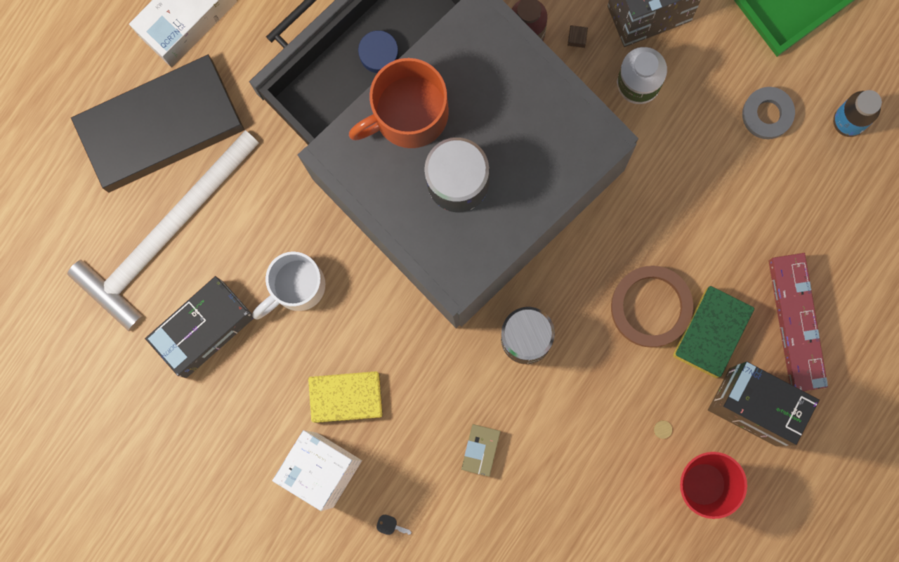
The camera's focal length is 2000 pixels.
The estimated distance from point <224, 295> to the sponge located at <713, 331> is 0.62 meters.
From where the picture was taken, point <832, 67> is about 2.62 meters away.
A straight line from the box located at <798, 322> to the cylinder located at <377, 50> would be 0.64 meters long.
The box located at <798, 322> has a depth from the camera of 2.55 meters.
